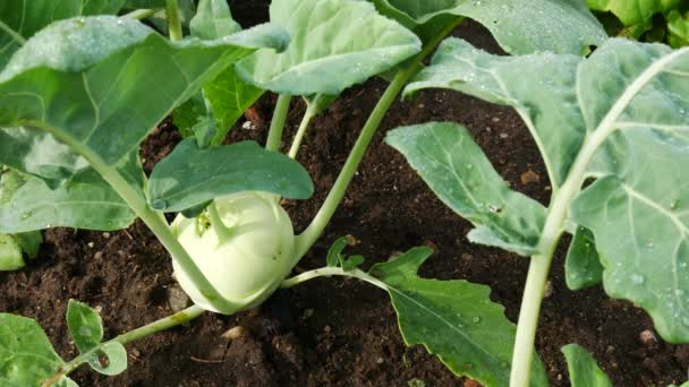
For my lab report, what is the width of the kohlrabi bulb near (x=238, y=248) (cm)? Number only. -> 7.5
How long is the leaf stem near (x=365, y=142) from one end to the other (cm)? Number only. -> 17.2
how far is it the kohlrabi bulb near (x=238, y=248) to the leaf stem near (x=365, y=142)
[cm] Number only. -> 9.7
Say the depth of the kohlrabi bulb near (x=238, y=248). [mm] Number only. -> 666
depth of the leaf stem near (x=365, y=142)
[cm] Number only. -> 67.8
